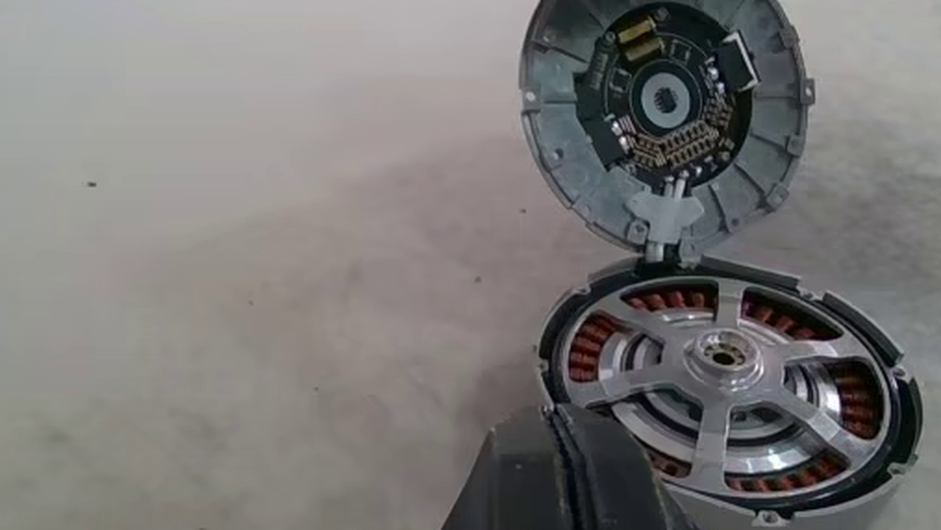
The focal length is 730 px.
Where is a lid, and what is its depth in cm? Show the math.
Pixel: (669, 91)
Endpoints: (536, 160), (793, 31)
Apparent size = √((793 - 536)² + (160 - 31)²) = 288 px
Actual size ≈ 7.2 cm
Depth = focal length × actual size / apparent size = 730 × 7.2 / 288 = 18.2 cm
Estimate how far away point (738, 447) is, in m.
0.168
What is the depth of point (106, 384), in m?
0.211
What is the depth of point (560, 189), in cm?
20.4
